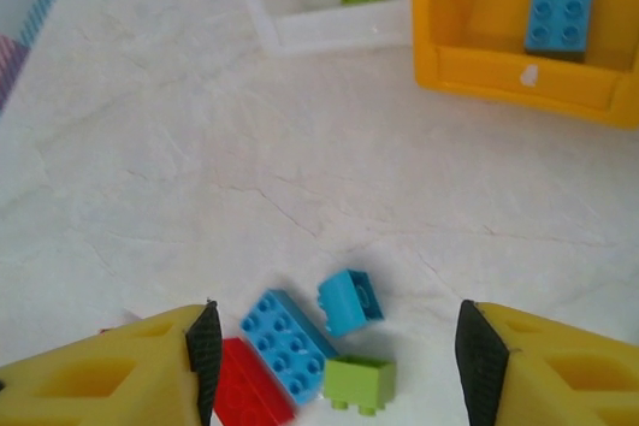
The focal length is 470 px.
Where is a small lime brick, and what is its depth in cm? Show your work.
Position in the image: (360, 383)
Edges: (324, 381), (393, 390)
Size in pixels = sqrt((393 - 324)^2 + (390 - 381)^2) = 70 px
Real size ≈ 3.9 cm
Depth = focal length * real size / size in pixels = 470 * 3.9 / 70 = 26.2 cm
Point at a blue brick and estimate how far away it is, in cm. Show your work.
Position in the image: (288, 339)
Edges: (266, 364), (313, 325)
Size in pixels = sqrt((313 - 266)^2 + (364 - 325)^2) = 61 px
Real size ≈ 3.6 cm
Depth = focal length * real size / size in pixels = 470 * 3.6 / 61 = 27.7 cm
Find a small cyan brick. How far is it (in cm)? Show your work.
Position in the image: (351, 299)
Edges: (337, 273), (357, 329)
Size in pixels = sqrt((357 - 337)^2 + (329 - 273)^2) = 59 px
Real size ≈ 3.2 cm
Depth = focal length * real size / size in pixels = 470 * 3.2 / 59 = 25.5 cm
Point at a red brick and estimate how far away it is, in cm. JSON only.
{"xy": [252, 390], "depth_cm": 28.2}
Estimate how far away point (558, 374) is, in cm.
6.8
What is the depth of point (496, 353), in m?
0.07
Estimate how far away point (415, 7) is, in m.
0.26
